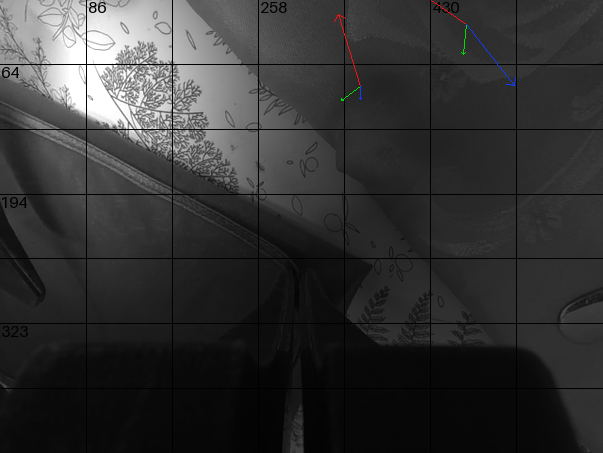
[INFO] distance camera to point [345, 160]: 14 cm
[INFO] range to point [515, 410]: 3 cm
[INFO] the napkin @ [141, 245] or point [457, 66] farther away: the napkin @ [141, 245]
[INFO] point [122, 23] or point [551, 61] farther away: point [122, 23]
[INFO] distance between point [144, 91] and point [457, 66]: 14 cm
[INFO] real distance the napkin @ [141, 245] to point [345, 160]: 13 cm
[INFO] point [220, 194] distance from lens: 17 cm
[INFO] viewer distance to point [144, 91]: 17 cm
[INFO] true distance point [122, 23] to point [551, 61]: 17 cm
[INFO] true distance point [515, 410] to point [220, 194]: 16 cm
